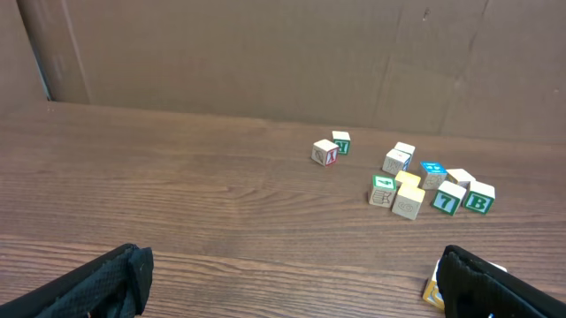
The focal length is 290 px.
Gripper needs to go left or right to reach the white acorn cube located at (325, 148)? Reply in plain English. It's right for the white acorn cube located at (325, 148).
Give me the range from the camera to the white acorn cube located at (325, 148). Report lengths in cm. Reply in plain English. 46.0cm.
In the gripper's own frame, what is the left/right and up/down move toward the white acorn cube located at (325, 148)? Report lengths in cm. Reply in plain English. The alignment correction needed for the white acorn cube located at (325, 148) in the tool frame is 6.5cm to the right and 11.4cm down.
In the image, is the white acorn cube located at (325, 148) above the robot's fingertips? Yes.
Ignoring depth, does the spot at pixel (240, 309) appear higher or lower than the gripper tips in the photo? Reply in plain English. The spot at pixel (240, 309) is lower in the photo.
